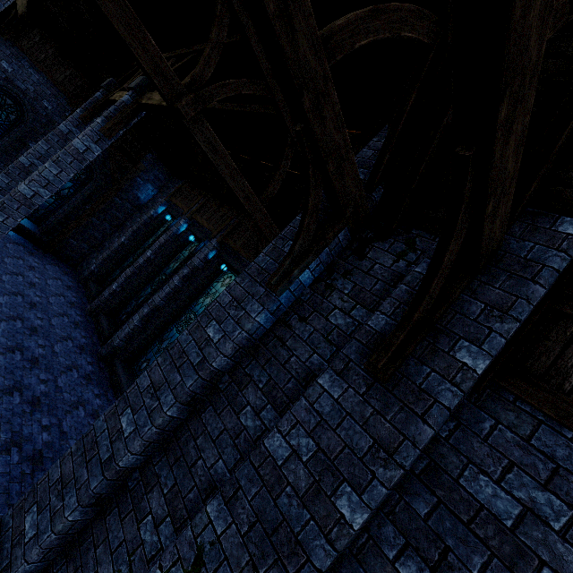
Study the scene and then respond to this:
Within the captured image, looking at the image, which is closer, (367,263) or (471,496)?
(471,496)

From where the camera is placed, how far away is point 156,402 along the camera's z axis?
3463mm

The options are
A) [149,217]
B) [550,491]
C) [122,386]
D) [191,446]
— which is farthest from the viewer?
[149,217]

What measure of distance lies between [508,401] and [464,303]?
2.72ft

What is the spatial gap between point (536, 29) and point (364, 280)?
241 cm

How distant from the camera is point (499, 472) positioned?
2098 millimetres

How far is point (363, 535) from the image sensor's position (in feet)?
7.32

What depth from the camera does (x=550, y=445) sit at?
6.75ft

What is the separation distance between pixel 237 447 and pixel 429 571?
6.10 feet

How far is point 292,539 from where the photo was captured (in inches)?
85.7

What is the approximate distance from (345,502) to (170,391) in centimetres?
228

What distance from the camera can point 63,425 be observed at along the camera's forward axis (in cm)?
660

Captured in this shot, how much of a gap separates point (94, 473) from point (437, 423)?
12.2ft

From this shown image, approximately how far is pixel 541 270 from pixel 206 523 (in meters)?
3.60

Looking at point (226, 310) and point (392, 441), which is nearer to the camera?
point (392, 441)

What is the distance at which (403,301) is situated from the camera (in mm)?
2805

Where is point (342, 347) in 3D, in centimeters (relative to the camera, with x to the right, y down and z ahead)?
(61, 67, 313)

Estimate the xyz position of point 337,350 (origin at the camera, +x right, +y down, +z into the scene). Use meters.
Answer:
(0.56, 0.70, 3.13)

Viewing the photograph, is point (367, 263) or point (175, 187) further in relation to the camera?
point (175, 187)

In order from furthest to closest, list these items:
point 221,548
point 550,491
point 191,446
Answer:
1. point 191,446
2. point 221,548
3. point 550,491

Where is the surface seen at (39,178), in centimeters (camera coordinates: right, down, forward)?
(-587, -257, 682)

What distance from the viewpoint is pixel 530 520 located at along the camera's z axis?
1.91 metres

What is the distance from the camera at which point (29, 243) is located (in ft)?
43.4
